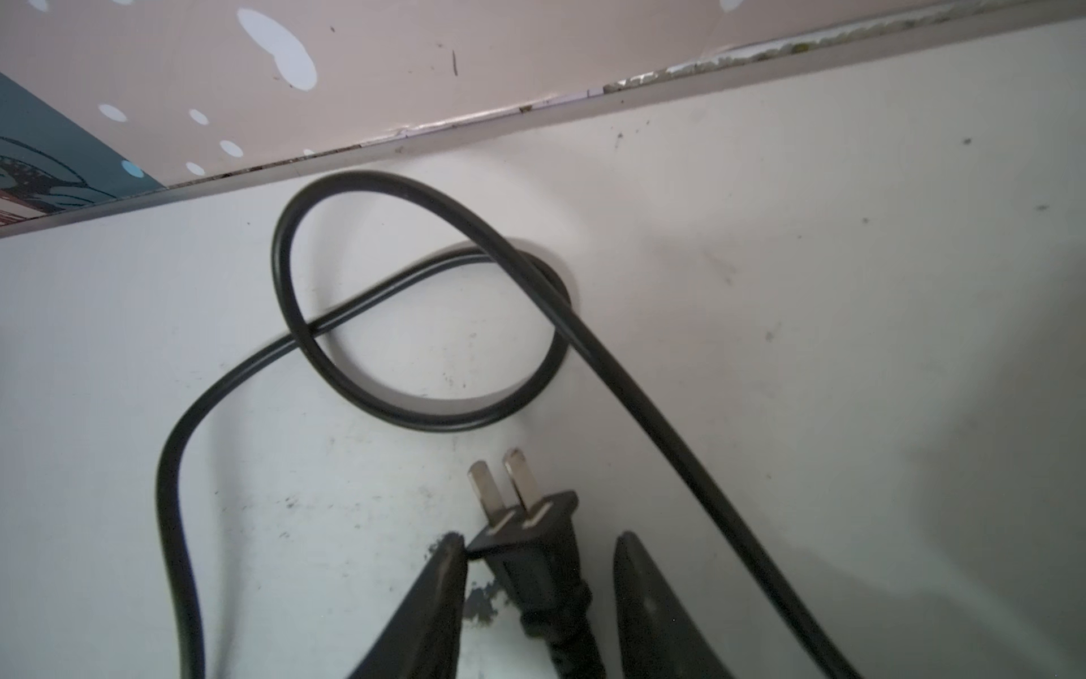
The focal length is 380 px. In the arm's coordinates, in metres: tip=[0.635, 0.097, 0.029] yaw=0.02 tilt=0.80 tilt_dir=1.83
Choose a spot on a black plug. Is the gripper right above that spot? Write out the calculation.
Black plug: pixel (528, 564)
Going straight down, the gripper lands at: (542, 552)
Gap right in the image ≈ -0.001 m
Gap up in the image ≈ -0.001 m
Image right, in the arm's axes = (cos(yaw), sin(yaw)) = (cos(0.02), sin(0.02)) = (1.000, 0.020)
Image up, in the arm's axes = (-sin(yaw), cos(yaw)) = (-0.020, 1.000)
Move = gap right × image right + gap up × image up = -0.001 × (1.000, 0.020) + (-0.001) × (-0.020, 1.000) = (-0.001, -0.001) m
Goal = tip + move = (0.635, 0.097) + (-0.001, -0.001) = (0.634, 0.096) m
Distance to move = √((-0.001)² + (-0.001)²) = 0.001 m
Lined up (within 0.02 m)? 0.001 < 0.02, so yes
